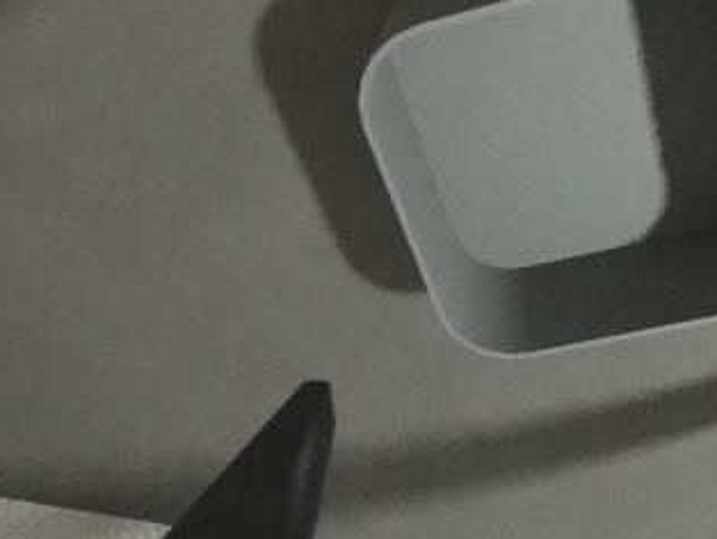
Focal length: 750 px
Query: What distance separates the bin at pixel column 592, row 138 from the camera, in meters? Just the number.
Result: 0.379
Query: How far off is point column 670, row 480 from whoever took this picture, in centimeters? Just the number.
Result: 52.9
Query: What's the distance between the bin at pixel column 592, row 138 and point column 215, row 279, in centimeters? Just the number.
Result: 24.4
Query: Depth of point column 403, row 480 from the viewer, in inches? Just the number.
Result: 22.4
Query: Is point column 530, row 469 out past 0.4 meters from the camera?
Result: yes
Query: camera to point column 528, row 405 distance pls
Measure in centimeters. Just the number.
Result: 50.6
